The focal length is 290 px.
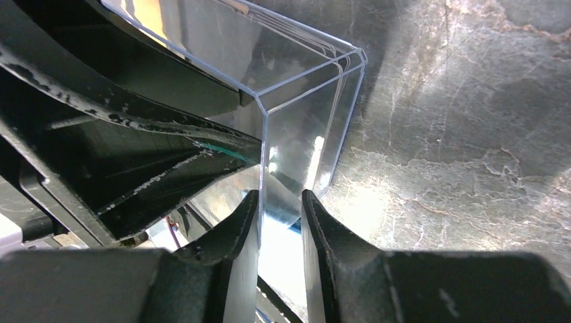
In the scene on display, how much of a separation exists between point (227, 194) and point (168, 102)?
176 millimetres

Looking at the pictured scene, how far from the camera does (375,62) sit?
122 millimetres

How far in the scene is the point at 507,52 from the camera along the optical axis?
8.9 cm

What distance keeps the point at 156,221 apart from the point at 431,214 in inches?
4.99

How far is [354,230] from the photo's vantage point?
0.182 metres

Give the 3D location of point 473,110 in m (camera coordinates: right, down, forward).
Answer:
(0.067, -0.019, 0.103)

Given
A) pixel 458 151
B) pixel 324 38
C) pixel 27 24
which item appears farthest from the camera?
pixel 324 38

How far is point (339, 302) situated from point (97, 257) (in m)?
0.043

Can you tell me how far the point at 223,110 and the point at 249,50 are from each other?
3.9 centimetres

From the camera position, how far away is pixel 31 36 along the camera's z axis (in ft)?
0.232

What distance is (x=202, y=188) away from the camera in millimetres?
140

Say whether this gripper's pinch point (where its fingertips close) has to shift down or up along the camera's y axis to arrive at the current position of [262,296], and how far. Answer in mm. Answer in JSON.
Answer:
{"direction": "down", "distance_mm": 157}

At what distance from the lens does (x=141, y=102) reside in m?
0.100

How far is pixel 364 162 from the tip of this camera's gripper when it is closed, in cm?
4.6

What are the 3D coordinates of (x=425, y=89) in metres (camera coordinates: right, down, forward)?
(0.055, -0.028, 0.112)

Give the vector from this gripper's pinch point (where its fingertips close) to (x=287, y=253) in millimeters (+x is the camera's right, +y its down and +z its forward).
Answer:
(4, 66, 116)

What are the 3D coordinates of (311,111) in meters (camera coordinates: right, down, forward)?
(0.014, -0.026, 0.148)

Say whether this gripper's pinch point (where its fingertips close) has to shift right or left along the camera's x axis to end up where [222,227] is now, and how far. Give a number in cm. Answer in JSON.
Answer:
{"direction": "left", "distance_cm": 1.9}

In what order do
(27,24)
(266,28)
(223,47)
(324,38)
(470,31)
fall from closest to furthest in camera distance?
(27,24) → (470,31) → (324,38) → (266,28) → (223,47)

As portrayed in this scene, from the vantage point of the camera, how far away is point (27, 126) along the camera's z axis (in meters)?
0.076

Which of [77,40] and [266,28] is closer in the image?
[77,40]

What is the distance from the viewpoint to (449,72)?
4.06 inches

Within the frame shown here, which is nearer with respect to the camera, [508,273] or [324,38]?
[508,273]

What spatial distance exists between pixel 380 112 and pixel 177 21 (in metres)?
0.165

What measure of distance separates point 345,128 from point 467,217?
0.222ft

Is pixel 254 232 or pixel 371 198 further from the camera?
pixel 371 198

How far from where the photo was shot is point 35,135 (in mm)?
78
